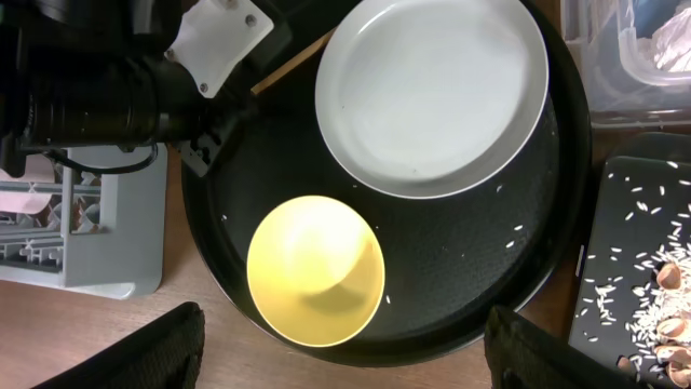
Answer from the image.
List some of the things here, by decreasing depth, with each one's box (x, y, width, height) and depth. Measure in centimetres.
1. gray plastic dish rack: [0, 145, 167, 154], 32.4 cm
2. yellow bowl: [247, 196, 137, 151], 32.1 cm
3. white plate: [315, 0, 233, 199], 30.5 cm
4. black round tray: [182, 3, 409, 363], 29.2 cm
5. clear plastic container: [561, 0, 130, 128], 23.2 cm

